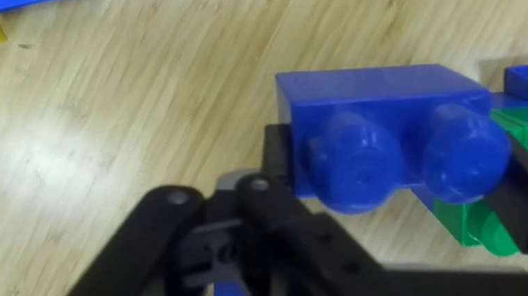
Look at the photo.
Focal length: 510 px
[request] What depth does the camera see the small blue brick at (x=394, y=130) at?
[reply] 5.9 inches
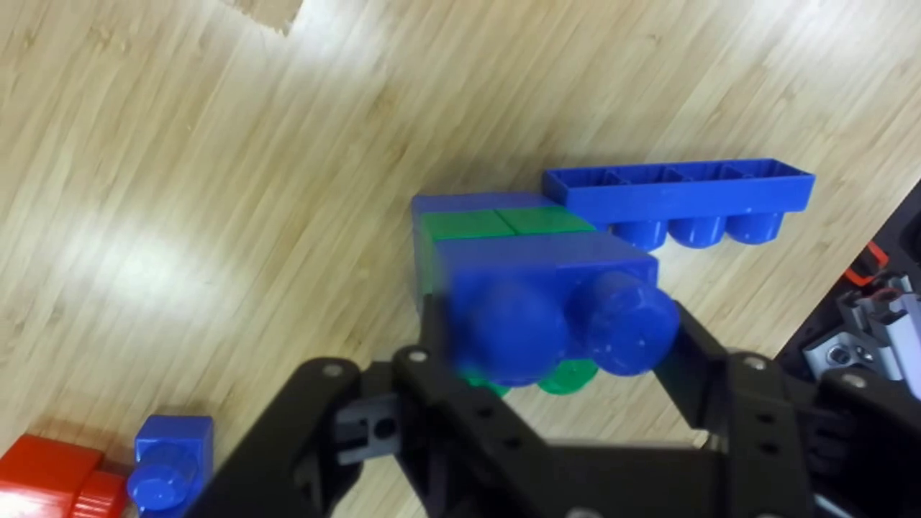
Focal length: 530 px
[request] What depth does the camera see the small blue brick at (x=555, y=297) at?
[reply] 6.0 inches
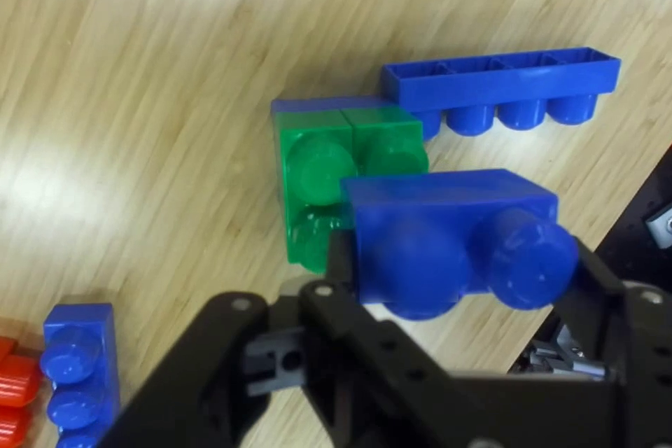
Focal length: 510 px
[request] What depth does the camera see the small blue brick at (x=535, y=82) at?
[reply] 10.7 inches
